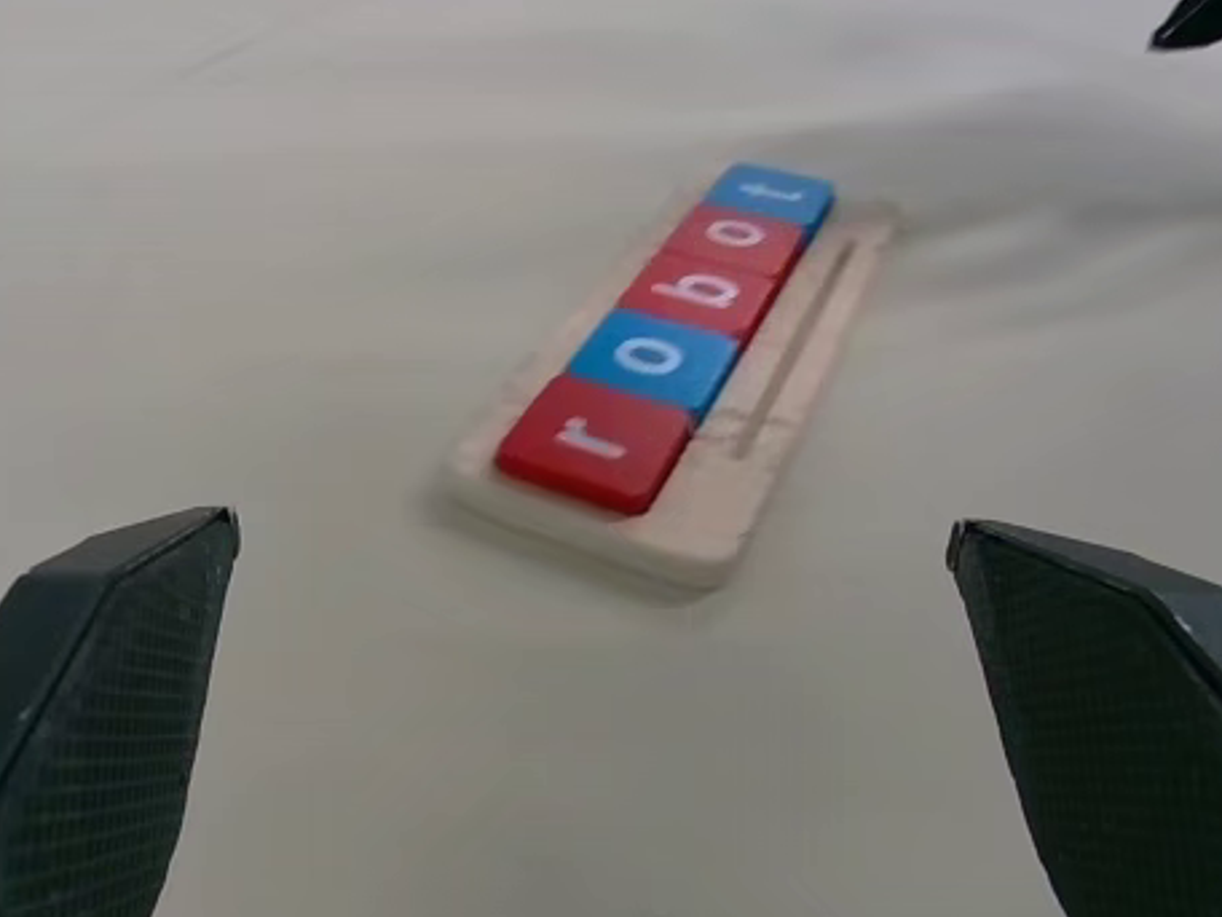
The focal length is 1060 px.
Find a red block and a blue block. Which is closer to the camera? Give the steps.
Red block: pixel (596, 446), depth: about 21.1 cm
Blue block: pixel (644, 357), depth: about 23.6 cm
Comparison: 21.1 < 23.6
Answer: red block
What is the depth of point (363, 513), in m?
0.209
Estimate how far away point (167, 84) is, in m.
0.373
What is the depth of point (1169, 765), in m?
0.068
